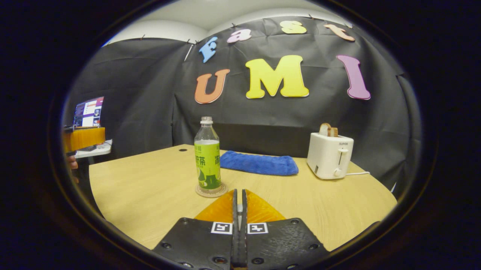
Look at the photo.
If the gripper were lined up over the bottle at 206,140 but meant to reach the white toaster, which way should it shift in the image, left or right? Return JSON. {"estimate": "right"}
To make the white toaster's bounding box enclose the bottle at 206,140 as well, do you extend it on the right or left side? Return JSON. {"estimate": "left"}
